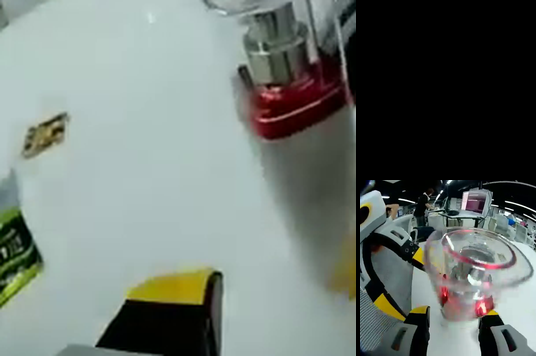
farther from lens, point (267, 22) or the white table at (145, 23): The white table at (145, 23)
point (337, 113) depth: 11 centimeters
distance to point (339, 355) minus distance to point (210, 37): -27 centimeters
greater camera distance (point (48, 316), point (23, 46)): Point (23, 46)
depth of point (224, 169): 28 centimeters
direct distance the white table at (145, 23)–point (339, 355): 53 centimeters
